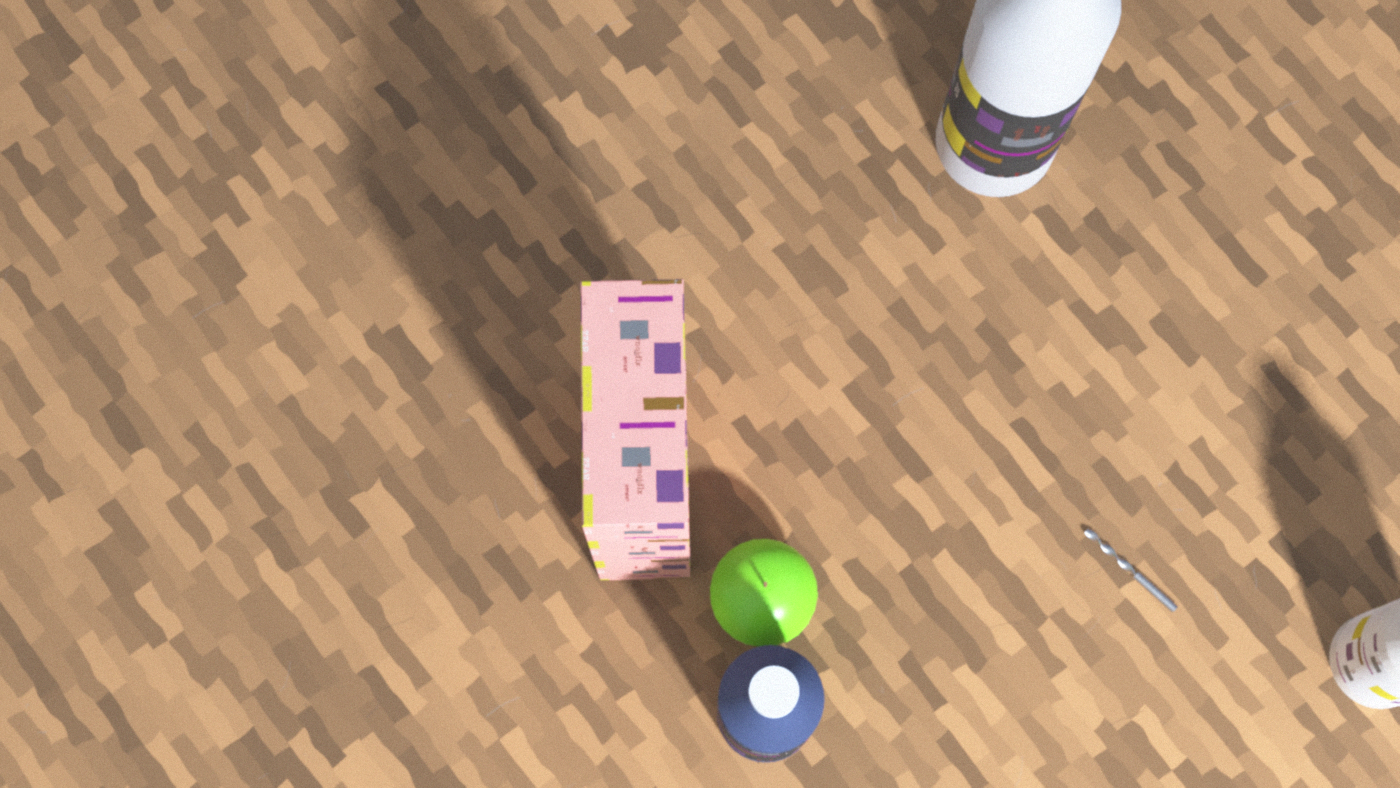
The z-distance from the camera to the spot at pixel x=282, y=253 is 4.7 ft.
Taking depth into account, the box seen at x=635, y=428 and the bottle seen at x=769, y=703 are 0.6 ft apart.
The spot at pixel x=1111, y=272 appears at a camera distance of 4.7 ft.
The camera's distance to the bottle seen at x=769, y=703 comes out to 3.9 ft.
